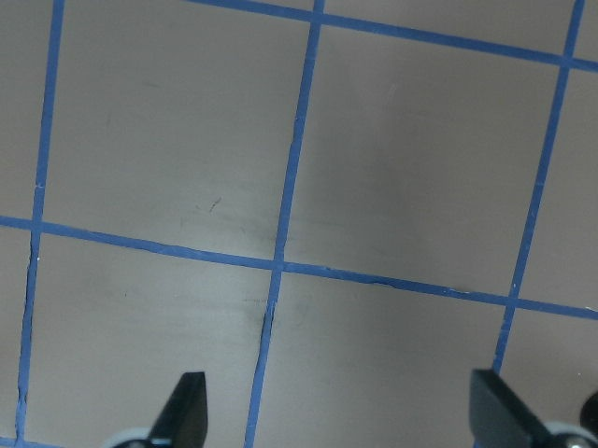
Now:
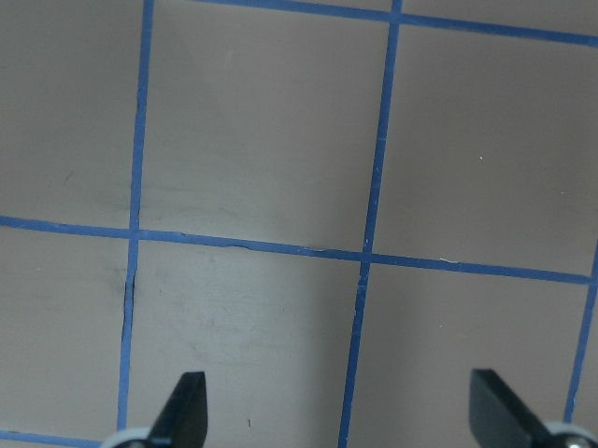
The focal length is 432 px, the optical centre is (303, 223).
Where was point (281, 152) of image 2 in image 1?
[436, 191]
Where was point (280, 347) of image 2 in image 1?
[416, 387]
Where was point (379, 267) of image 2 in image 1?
[524, 312]
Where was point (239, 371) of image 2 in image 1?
[372, 409]
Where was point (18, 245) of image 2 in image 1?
[157, 270]
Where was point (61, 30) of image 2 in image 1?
[221, 53]
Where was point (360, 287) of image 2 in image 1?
[502, 331]
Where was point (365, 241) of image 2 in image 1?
[513, 285]
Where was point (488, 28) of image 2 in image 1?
out of view
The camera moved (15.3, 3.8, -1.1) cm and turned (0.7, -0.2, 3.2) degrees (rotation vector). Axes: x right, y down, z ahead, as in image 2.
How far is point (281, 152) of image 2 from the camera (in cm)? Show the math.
Match in image 1: (436, 191)
Lens distortion: small
Without the rotation = (436, 191) rotated by (-0.7, 0.2, -3.2) degrees = (436, 189)
Disparity in x = 436 - 281 = 155 px
Pixels from centre = 436 - 303 = 133 px
Depth = (focal length * move right - pixels from centre * move ahead) / disparity = (432 * 15.3 - 133 * (-1.1)) / 155 = (6609.6 - (-146.3)) / 155 = 6755.9 / 155 = 43.6 cm
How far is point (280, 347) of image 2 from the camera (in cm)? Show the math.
Match in image 1: (416, 387)
Lens distortion: small
Without the rotation = (416, 387) rotated by (-0.7, 0.2, -3.2) degrees = (427, 387)
Disparity in x = 427 - 280 = 147 px
Pixels from centre = 427 - 303 = 124 px
Depth = (focal length * move right - pixels from centre * move ahead) / disparity = (432 * 15.3 - 124 * (-1.1)) / 147 = (6609.6 - (-136.4)) / 147 = 6746 / 147 = 45.9 cm
